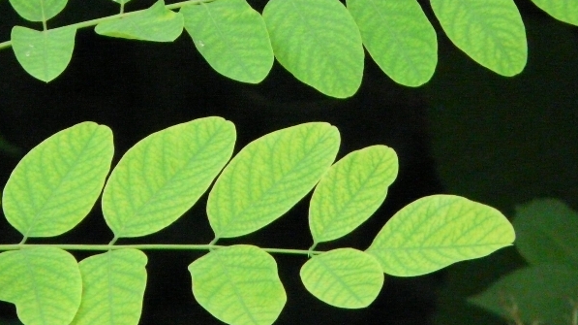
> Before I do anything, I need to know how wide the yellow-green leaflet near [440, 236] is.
The width of the yellow-green leaflet near [440, 236] is 1.8cm.
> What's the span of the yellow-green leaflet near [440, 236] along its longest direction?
The longest side of the yellow-green leaflet near [440, 236] is approximately 3.7cm.
